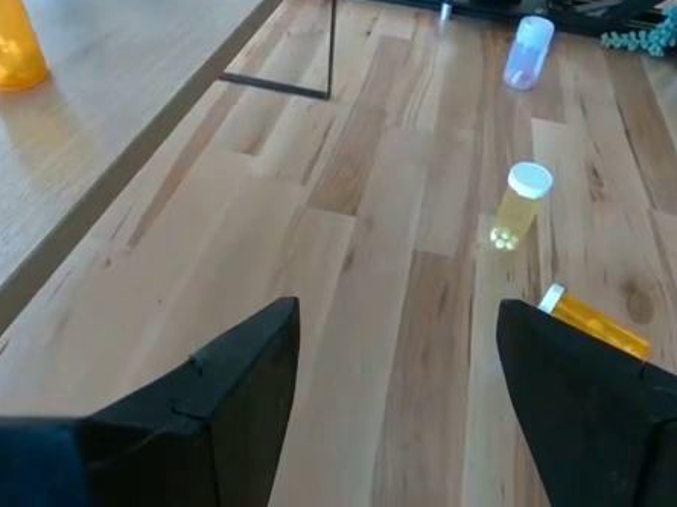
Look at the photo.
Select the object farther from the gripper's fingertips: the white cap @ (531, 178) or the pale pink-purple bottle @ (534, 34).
The pale pink-purple bottle
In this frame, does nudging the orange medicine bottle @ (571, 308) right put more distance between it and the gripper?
Yes
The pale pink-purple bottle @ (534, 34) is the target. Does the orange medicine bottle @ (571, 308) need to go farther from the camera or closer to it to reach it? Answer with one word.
Farther
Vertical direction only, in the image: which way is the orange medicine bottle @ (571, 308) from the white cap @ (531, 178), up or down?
Down
